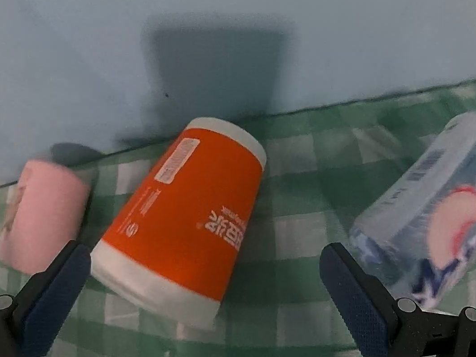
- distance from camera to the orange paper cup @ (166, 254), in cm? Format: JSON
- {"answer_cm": 12.5}
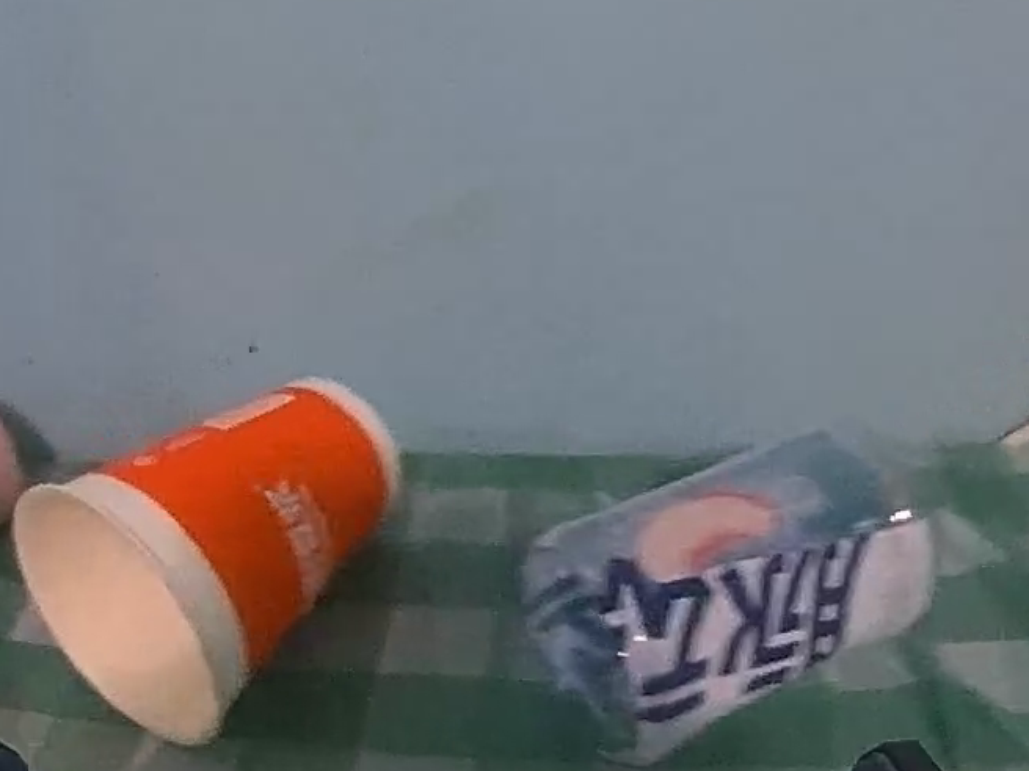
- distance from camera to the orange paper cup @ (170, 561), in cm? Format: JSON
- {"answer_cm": 24.3}
